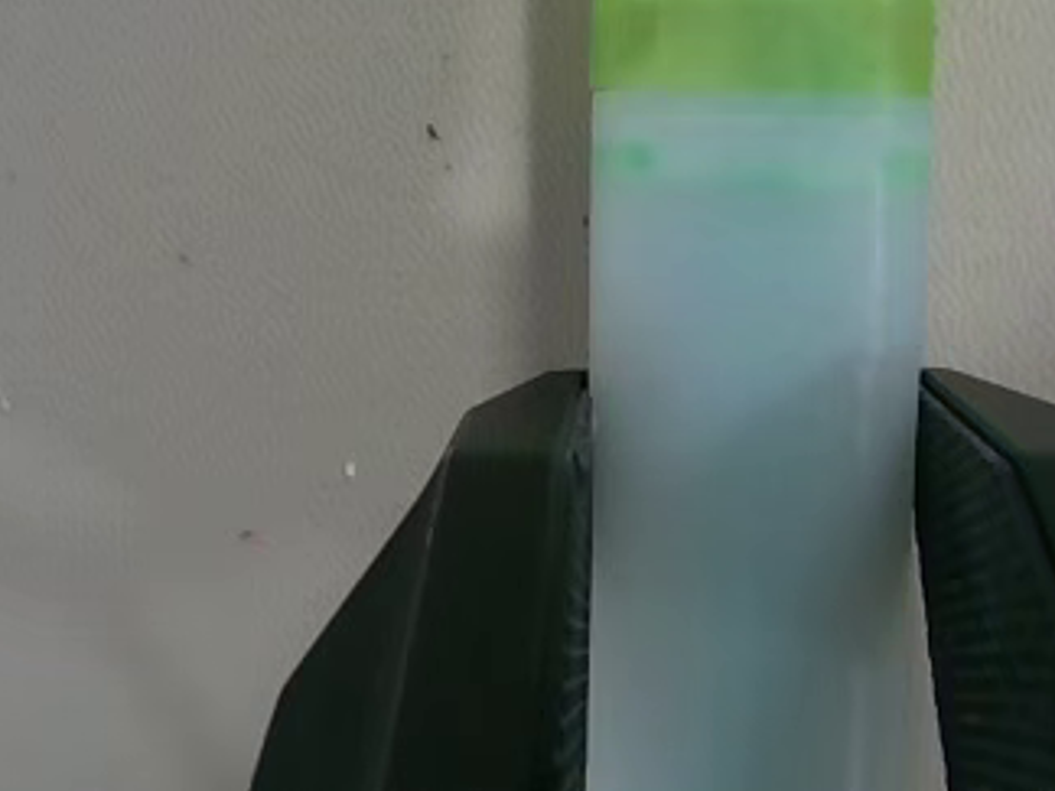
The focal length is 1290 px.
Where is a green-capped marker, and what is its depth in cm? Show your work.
Position in the image: (760, 353)
Edge pixels: (590, 343), (918, 355)
Apparent size = √((918 - 590)² + (355 - 343)²) = 328 px
Real size ≈ 2.5 cm
Distance = focal length × real size / apparent size = 1290 × 2.5 / 328 = 9.8 cm
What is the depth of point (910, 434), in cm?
9.7
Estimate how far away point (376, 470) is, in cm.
11.0
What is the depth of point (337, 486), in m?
0.111
